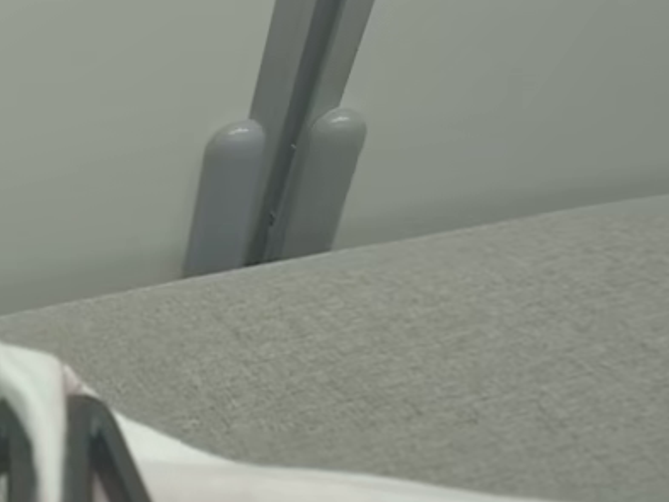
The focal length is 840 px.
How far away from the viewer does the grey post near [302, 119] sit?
21.6 in
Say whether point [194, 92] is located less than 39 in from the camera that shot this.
yes
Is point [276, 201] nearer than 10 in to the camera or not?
no
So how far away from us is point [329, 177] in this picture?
22.9 in
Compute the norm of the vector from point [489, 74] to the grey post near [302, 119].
5.0 in
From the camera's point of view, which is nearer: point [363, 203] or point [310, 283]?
point [310, 283]
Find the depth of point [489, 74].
23.7 in
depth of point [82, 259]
21.2 in
